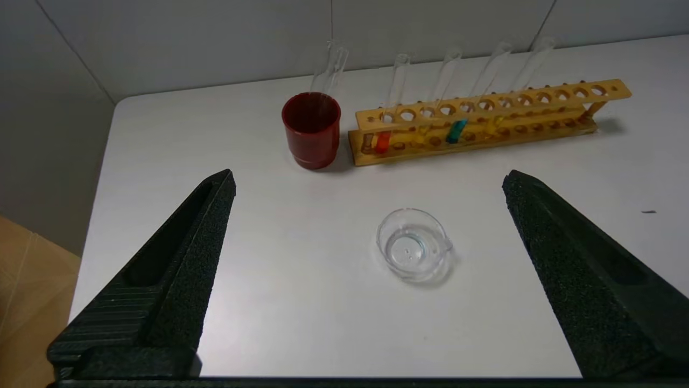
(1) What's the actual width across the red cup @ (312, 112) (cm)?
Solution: 7.2 centimetres
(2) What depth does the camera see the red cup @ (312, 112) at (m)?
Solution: 0.514 metres
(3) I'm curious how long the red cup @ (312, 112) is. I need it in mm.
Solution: 112 millimetres
